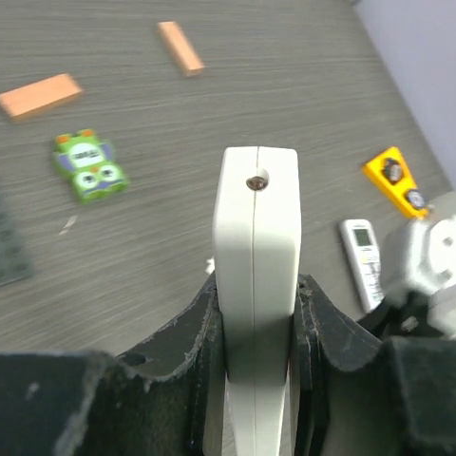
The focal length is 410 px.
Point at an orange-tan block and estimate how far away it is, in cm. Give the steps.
Position in the image: (29, 100)
Opposite edges: (3, 109), (77, 85)
Apparent size = √((77 - 3)² + (109 - 85)²) = 78 px
Actual size ≈ 7.7 cm
Depth = focal length · actual size / apparent size = 410 · 7.7 / 78 = 40.5 cm
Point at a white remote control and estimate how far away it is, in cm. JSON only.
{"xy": [356, 228], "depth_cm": 57.2}
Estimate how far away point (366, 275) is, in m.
0.548
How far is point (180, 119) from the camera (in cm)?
50.6
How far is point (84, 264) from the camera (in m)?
0.383
